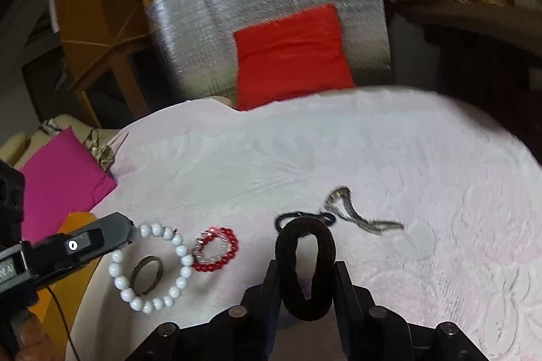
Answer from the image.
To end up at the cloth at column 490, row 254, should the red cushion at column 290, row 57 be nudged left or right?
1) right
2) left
1)
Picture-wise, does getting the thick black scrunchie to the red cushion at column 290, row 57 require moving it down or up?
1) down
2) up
2)
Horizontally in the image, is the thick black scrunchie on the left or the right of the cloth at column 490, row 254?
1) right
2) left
2)
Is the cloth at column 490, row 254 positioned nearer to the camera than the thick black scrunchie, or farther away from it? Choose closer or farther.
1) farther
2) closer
1)
